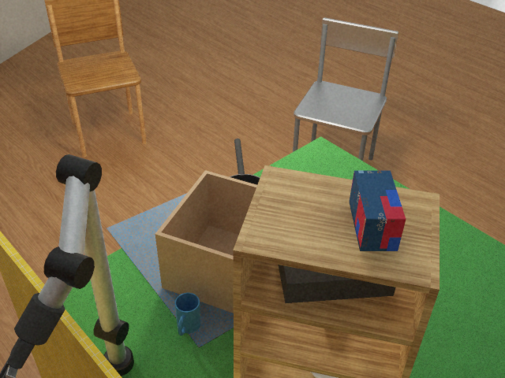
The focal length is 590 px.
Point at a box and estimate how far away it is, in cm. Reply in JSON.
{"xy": [376, 210], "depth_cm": 97.2}
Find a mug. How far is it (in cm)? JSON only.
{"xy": [188, 318], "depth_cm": 154.7}
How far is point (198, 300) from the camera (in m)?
1.560
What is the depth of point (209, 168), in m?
3.575
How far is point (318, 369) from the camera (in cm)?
116.5
